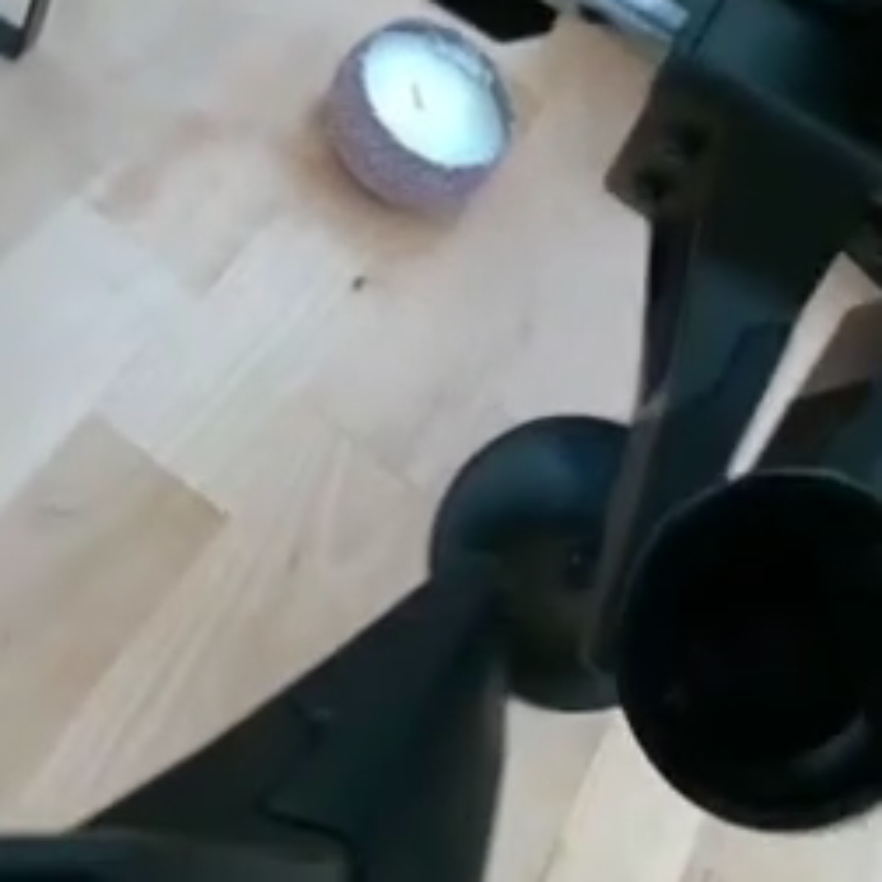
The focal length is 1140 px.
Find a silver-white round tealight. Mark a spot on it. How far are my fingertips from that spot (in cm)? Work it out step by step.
Where the fingertips would meet: pixel (674, 584), depth ≈ 11.0 cm
Silver-white round tealight: pixel (421, 113), depth ≈ 37.4 cm
Forward = object depth - fingertip depth = 37.4 - 11.0 = 26.4 cm
Right of the fingertips ≈ -5.9 cm
Down from the fingertips ≈ -10.9 cm
Total distance = √(forward² + right² + down²) = √(26.4² + (-5.9)² + (-10.9)²) = 29.2 cm
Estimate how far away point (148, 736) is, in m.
0.295
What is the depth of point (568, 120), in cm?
45.9
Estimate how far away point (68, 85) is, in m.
0.345
